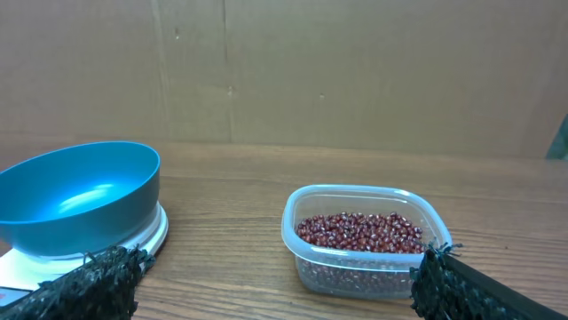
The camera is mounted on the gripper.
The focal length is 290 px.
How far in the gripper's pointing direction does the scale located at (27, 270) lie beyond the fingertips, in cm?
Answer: 14.5 cm
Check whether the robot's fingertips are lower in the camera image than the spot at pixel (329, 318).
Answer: no
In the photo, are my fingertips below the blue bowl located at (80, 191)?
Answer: yes
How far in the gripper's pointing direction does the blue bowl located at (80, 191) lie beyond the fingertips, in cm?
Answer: 24.8 cm
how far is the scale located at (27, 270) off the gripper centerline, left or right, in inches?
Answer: 10.3 in left
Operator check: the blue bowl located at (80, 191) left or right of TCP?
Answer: left
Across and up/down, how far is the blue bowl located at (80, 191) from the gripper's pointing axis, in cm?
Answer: 26.5 cm left / 12.3 cm down
